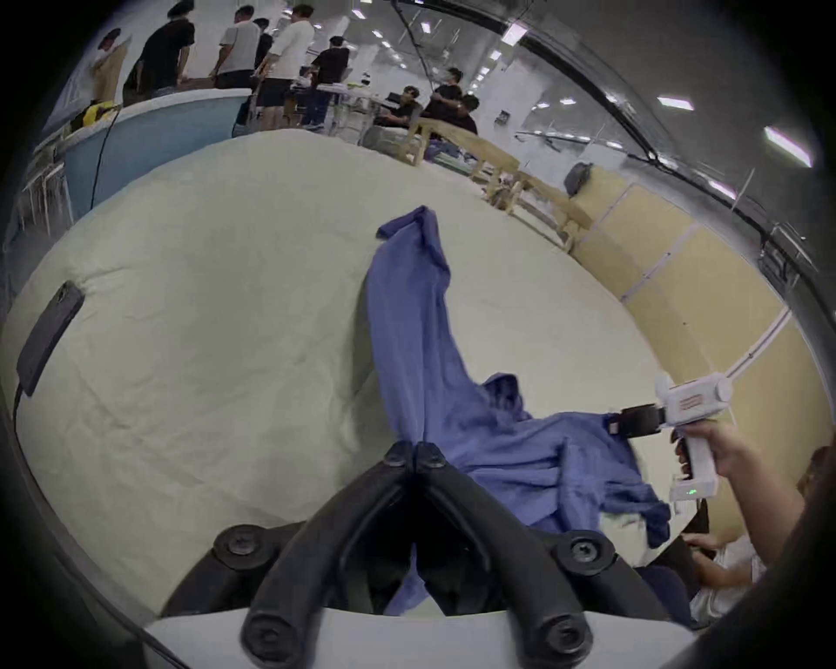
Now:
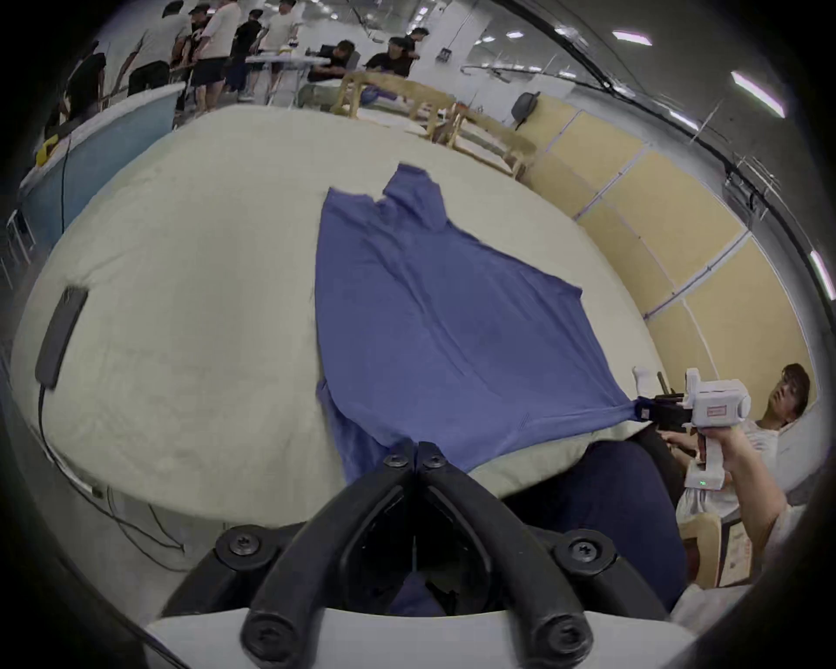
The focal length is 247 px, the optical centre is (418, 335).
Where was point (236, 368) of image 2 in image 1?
[227, 486]
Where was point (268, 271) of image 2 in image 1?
[291, 350]
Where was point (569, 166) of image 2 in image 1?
[619, 244]
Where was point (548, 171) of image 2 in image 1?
[598, 248]
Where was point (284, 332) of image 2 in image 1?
[299, 451]
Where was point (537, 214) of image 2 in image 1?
[594, 299]
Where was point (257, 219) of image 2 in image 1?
[291, 269]
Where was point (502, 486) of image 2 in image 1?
hidden
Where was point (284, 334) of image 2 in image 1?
[299, 455]
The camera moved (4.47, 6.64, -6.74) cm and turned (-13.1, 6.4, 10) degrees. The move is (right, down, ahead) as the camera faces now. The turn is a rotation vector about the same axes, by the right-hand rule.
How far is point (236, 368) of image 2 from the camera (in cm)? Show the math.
Same point in image 1: (227, 486)
Lens distortion: too large to triangulate
Estimated depth ≈ 19.0 cm
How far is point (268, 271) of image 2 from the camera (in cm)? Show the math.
Same point in image 1: (291, 350)
Lens distortion: too large to triangulate
Estimated depth ≈ 25.2 cm
